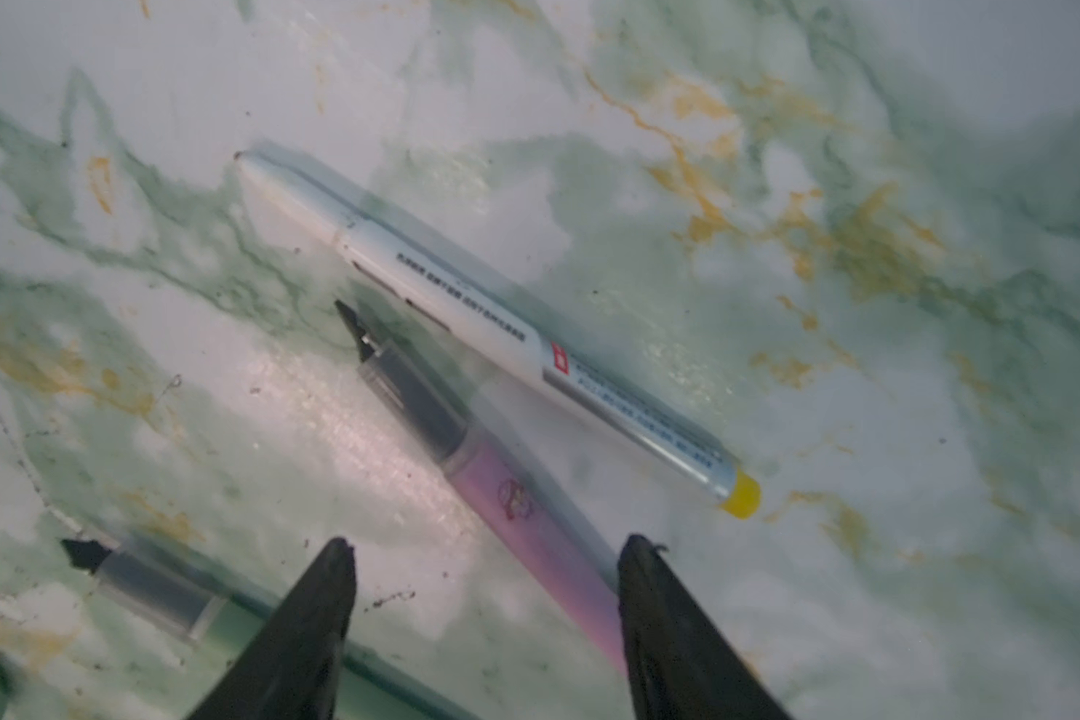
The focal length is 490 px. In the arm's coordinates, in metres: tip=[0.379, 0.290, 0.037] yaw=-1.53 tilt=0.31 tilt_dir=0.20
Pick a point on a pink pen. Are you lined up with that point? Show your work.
Pink pen: pixel (510, 489)
Where the gripper would land: (477, 518)
Gap right in the picture ~ 0.007 m
Gap up in the picture ~ 0.007 m
Picture right, in the arm's axes = (cos(yaw), sin(yaw)) = (cos(-1.53), sin(-1.53)) = (0.041, -0.999)
Picture up, in the arm's axes = (-sin(yaw), cos(yaw)) = (0.999, 0.041)
Move = gap right * picture right + gap up * picture up = 0.007 * (0.041, -0.999) + 0.007 * (0.999, 0.041) = (0.007, -0.007) m
Target = tip + move = (0.379, 0.290) + (0.007, -0.007) = (0.386, 0.283) m
Distance to move = sqrt(0.007**2 + (-0.007)**2) = 0.010 m
Lined up (within 0.02 m)? 0.010 < 0.02, so yes
